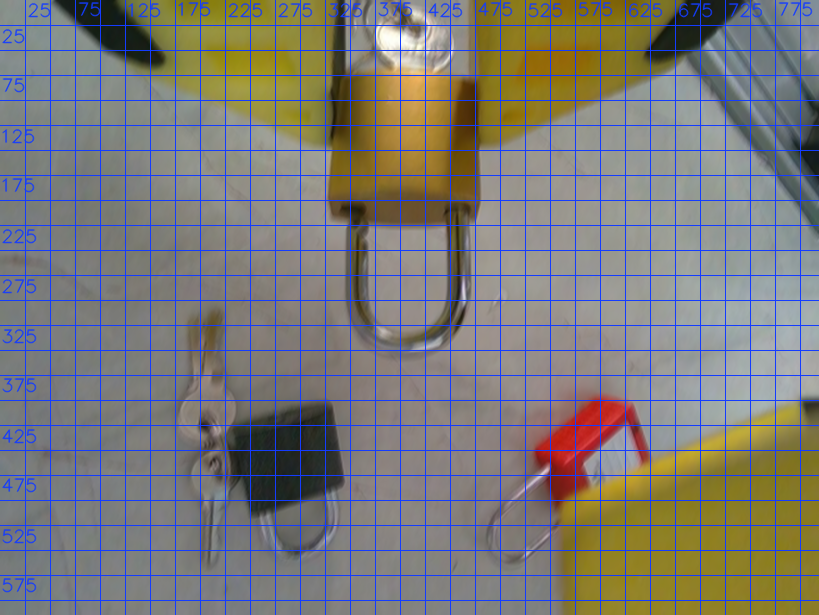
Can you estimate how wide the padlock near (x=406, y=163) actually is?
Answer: Something like 2.4cm.
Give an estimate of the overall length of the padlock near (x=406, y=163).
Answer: Roughly 4.6cm at its longest.
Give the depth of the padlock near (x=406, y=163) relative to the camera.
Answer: That's 7.9cm.
